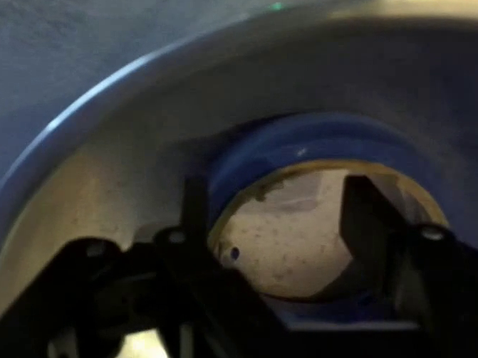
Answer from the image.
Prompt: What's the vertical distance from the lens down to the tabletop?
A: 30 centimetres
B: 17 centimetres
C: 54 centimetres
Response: B

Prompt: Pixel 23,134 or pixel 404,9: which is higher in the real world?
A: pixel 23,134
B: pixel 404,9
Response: B

